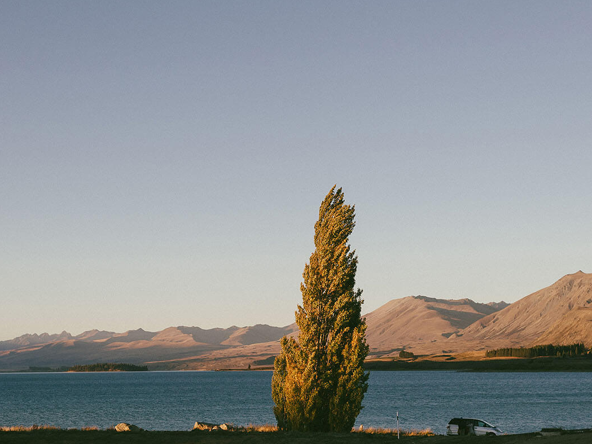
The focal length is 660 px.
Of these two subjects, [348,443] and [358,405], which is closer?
[348,443]

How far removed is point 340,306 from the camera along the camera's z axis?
45.8 m

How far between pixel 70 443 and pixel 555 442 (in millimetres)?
27302

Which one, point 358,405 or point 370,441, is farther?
point 358,405

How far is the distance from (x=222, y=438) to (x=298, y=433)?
14.9 feet

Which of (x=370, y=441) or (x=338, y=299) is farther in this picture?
(x=338, y=299)

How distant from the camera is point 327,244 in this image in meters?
47.6

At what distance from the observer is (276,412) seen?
45.9 metres

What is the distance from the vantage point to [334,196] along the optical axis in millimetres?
49390

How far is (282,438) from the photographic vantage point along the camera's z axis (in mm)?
39081

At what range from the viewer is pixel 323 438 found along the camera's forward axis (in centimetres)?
3849

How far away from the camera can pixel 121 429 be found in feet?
157

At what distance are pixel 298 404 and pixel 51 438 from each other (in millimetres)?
15515

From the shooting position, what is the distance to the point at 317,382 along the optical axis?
44.4 meters

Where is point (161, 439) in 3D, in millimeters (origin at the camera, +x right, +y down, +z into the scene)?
(-8099, 13154, 40550)

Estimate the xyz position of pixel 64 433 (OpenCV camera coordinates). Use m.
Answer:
(-14.71, 13.50, 42.88)

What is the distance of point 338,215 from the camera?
48344mm

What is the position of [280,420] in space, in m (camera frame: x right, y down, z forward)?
(-1.07, 13.61, 45.79)

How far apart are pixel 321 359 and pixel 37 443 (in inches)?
721

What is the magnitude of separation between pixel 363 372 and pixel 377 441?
320 inches

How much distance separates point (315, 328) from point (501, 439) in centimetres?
1498
